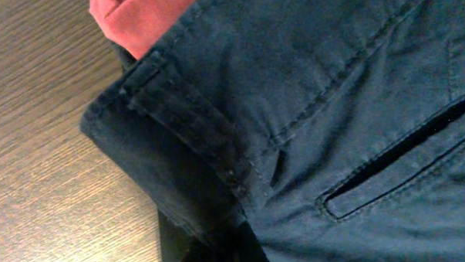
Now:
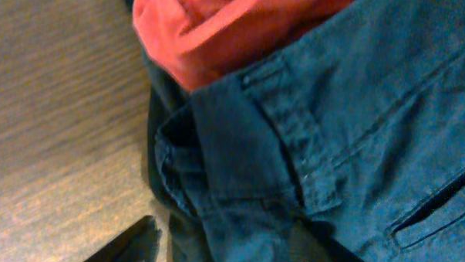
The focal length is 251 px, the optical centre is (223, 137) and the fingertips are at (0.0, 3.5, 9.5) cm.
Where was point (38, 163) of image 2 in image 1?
[43, 132]
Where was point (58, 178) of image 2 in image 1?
[59, 144]
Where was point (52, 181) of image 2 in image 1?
[55, 147]
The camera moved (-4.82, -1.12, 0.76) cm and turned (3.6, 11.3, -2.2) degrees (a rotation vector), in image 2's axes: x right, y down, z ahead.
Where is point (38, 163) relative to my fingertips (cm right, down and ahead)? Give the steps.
Match in image 1: (43, 132)
Lens distortion: small
With the camera's turn undone = (43, 132) rotated by (-3.6, -11.3, 2.2) degrees = (-46, 139)
Shift in x = -46 - 38 = -84 px
Pixels from centre = -46 - 223 = -269 px
Depth = (focal length * move right - pixels from centre * move ahead) / shift = (251 * (-4.82) - (-269) * 0.76) / (-84) = (-1209.82 - (-204.44)) / (-84) = -1005.38 / (-84) = 12.0 cm
Right of the camera ≈ -9.0 cm
Down from the camera ≈ 1.2 cm
From the fingertips = (right, down, depth) - fingertips = (-9.0, 1.2, 12.0) - (0.0, 3.5, 9.5) = (-9.0, -2.3, 2.5) cm
Is that point where the fingertips would close? no
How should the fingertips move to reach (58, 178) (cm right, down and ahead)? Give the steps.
Match in image 1: (59, 144)
Lens distortion: small
With the camera's turn undone = (59, 144) rotated by (-3.6, -11.3, 2.2) degrees = (-25, 154)
Shift in x = -25 - 58 = -83 px
Pixels from centre = -25 - 223 = -248 px
Depth = (focal length * move right - pixels from centre * move ahead) / shift = (251 * (-4.82) - (-248) * 0.76) / (-83) = (-1209.82 - (-188.48)) / (-83) = -1021.34 / (-83) = 12.3 cm
Right of the camera = (x - centre x) * depth / focal length = (58 - 223) * 12.3 / 251 = -8.1 cm
Down from the camera = (y - centre y) * depth / focal length = (178 - 137) * 12.3 / 251 = 2.0 cm
From the fingertips = (right, down, depth) - fingertips = (-8.1, 2.0, 12.3) - (0.0, 3.5, 9.5) = (-8.1, -1.5, 2.8) cm
Is that point where the fingertips would close? no
